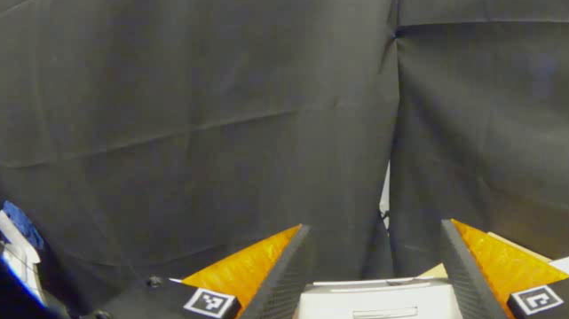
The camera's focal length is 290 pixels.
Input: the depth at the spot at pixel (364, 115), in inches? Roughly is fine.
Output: I'd say 24 in.
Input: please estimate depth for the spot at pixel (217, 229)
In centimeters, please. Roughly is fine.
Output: 66 cm, roughly.
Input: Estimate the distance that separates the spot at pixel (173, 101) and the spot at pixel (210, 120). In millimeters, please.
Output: Roughly 90 mm in a straight line.
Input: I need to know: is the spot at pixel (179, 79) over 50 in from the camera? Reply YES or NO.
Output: NO
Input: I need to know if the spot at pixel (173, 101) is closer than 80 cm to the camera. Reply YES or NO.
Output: YES
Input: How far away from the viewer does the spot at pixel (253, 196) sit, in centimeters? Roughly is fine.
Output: Its depth is about 64 cm.
